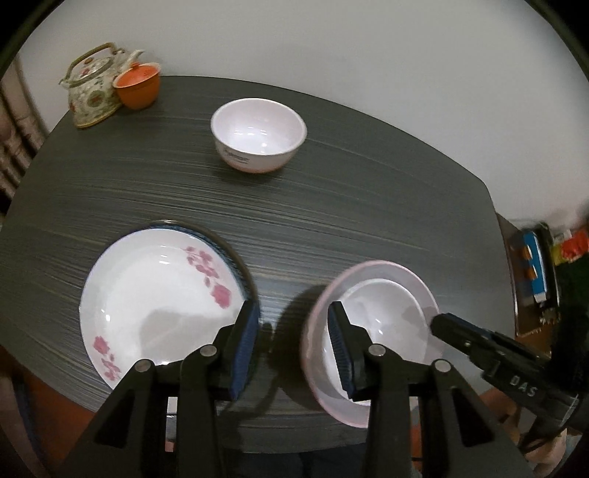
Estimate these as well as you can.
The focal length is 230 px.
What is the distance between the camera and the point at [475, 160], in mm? 442 mm or so.
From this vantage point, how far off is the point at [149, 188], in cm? About 23.8 cm.
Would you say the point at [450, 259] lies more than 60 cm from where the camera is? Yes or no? no
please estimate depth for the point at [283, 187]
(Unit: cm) 28.5 cm from the camera.
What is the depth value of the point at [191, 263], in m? The point at [191, 263] sits about 0.201 m away.
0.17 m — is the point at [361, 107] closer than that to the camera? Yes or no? no
